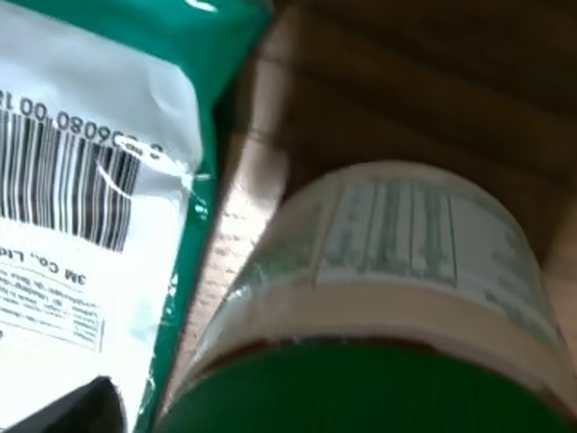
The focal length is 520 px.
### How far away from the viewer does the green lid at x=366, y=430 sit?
About 5.5 centimetres.

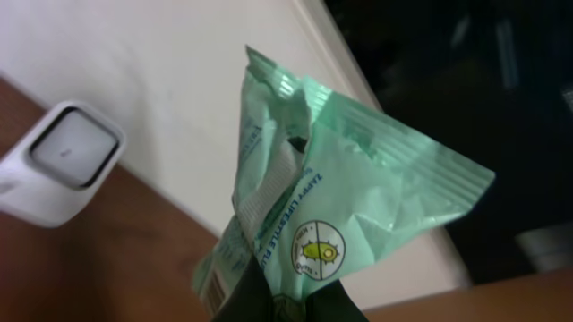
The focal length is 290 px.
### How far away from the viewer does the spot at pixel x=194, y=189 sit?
About 50.5 centimetres.

